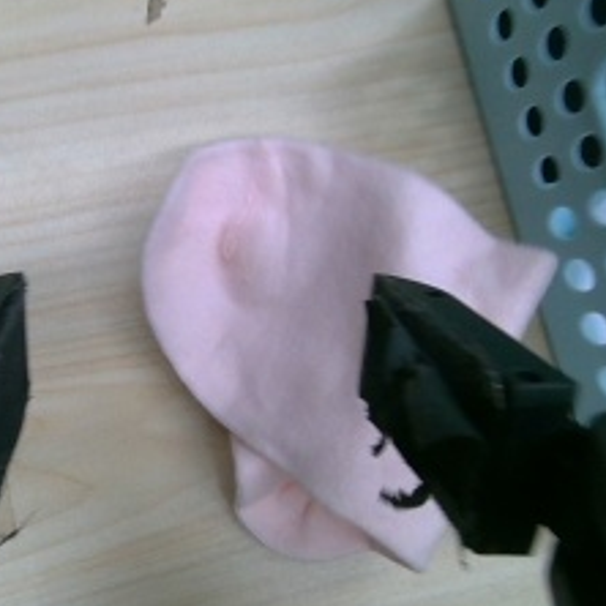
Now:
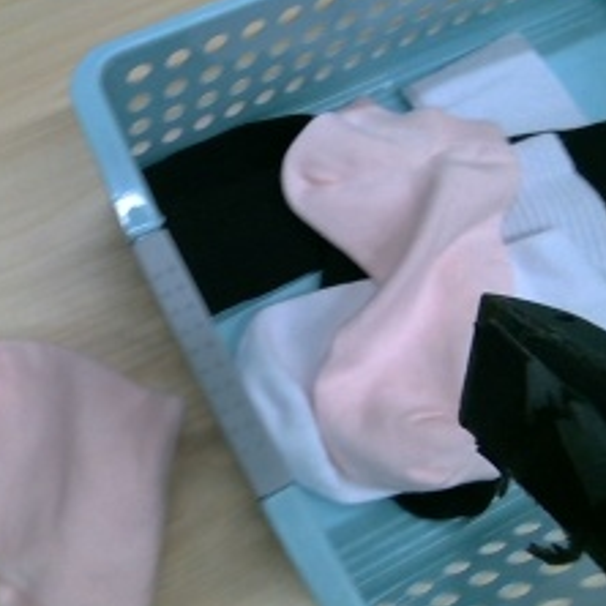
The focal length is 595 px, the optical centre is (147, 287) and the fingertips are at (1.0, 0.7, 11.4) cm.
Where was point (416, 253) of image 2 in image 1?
out of view
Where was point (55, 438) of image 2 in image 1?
[344, 275]
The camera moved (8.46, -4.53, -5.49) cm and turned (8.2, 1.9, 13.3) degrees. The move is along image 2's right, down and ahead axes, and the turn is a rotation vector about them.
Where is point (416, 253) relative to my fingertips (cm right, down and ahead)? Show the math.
Same point in image 1: out of view, so can't triangulate
Depth by eye ≈ 22.4 cm
Right of the camera = (x − centre x) × depth ÷ focal length = (416 − 147) × 22.4 ÷ 595 = 10.1 cm
Down from the camera = (y − centre y) × depth ÷ focal length = (253 − 287) × 22.4 ÷ 595 = -1.3 cm
From the fingertips = (right, down, depth) − fingertips = (10.1, -1.3, 22.4) − (1.0, 0.7, 11.4) = (9.1, -2.0, 11.0) cm
Would closing now pinch that exact spot? no
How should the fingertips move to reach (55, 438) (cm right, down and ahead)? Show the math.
Same point in image 1: (344, 275)
Lens distortion: small
Corrected for the turn = (344, 275) rotated by (-8.2, -1.9, -13.3) degrees = (325, 317)
Shift in x = 325 − 55 = 270 px
Pixels from centre = 325 − 147 = 178 px
Depth = (focal length × move right − pixels from centre × move ahead) ÷ shift = (595 × 8.46 − 178 × (-5.49)) ÷ 270 = (5033.7 − (-977.22)) ÷ 270 = 6010.92 ÷ 270 = 22.3 cm
Right of the camera = (x − centre x) × depth ÷ focal length = (55 − 147) × 22.3 ÷ 595 = -3.4 cm
Down from the camera = (y − centre y) × depth ÷ focal length = (438 − 287) × 22.3 ÷ 595 = 5.7 cm
From the fingertips = (right, down, depth) − fingertips = (-3.4, 5.7, 22.3) − (1.0, 0.7, 11.4) = (-4.4, 5.0, 10.9) cm
Would closing now pinch that exact spot? no
